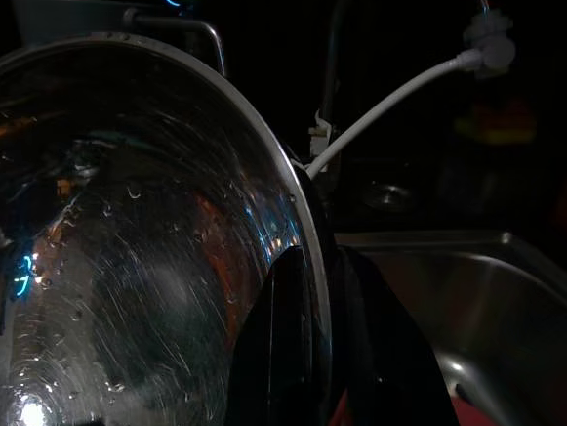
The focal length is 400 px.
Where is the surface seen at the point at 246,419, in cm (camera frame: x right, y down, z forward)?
(-0.6, 3.2, 6.3)

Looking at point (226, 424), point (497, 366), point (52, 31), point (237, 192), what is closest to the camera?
point (226, 424)

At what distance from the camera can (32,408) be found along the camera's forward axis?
0.142 m

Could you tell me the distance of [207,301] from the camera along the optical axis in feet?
0.427

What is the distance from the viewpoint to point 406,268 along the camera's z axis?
19.40 inches

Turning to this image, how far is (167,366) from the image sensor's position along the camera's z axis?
13.2 cm

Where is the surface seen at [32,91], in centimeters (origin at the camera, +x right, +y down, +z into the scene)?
(-8.5, -4.1, 13.3)

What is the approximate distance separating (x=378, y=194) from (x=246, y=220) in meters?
0.440

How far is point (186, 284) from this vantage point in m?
0.134

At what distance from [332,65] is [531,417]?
450mm

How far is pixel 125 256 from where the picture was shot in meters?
0.145

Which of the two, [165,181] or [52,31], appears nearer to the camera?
[165,181]

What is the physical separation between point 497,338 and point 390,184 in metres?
0.234

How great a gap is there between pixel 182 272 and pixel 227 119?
58mm

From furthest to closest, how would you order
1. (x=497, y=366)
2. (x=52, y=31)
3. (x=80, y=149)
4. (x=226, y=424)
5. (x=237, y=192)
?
(x=497, y=366)
(x=52, y=31)
(x=80, y=149)
(x=237, y=192)
(x=226, y=424)

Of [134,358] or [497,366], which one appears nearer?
[134,358]

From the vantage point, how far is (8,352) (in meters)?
0.148

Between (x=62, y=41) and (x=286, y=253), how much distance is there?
9.4cm

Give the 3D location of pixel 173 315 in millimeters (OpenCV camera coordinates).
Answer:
(-37, 34, 135)

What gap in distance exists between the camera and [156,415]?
0.129 m

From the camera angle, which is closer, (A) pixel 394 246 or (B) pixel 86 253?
(B) pixel 86 253

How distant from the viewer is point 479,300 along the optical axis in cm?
48.9
